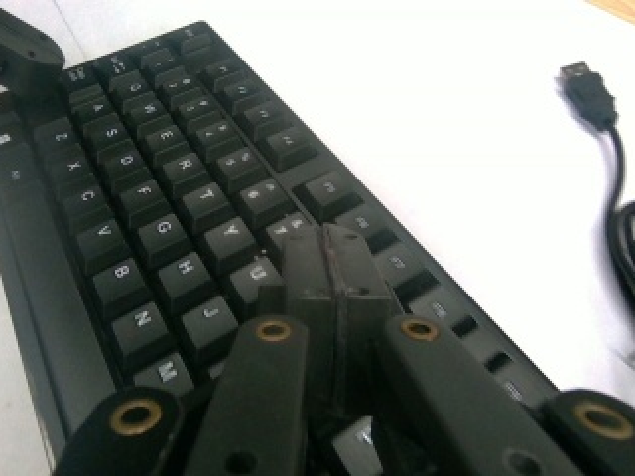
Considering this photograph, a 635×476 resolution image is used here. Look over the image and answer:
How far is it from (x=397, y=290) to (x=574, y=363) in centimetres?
6.8

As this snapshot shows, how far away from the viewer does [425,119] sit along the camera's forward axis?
8.48 inches

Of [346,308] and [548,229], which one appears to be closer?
[346,308]

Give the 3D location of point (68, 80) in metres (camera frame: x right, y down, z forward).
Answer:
(-0.115, -0.073, 0.190)

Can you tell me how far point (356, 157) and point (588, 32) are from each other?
0.180 metres

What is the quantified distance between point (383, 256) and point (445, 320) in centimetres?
2.7

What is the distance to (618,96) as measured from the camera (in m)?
0.236

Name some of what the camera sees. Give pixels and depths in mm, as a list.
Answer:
- keys [159, 238]: 142 mm

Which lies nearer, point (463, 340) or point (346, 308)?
point (346, 308)

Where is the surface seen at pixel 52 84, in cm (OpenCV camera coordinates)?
(-11.3, -6.6, 17.4)

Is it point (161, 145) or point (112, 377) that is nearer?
point (112, 377)

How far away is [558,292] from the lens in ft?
0.545

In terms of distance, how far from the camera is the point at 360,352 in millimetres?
81

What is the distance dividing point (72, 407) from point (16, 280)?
52 mm

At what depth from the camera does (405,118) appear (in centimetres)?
21.6

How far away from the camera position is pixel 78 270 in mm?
140

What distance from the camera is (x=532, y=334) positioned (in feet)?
0.511

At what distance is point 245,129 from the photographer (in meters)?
0.179
